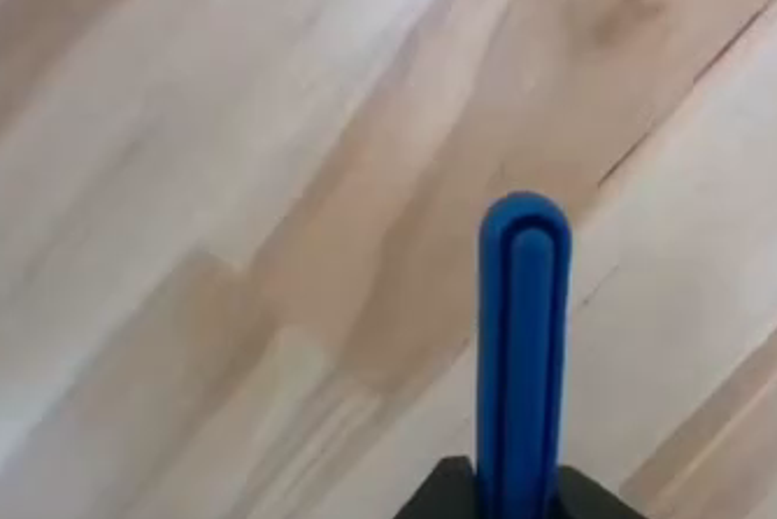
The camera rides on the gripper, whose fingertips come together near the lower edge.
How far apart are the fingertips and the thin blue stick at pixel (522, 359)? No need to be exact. 3 cm
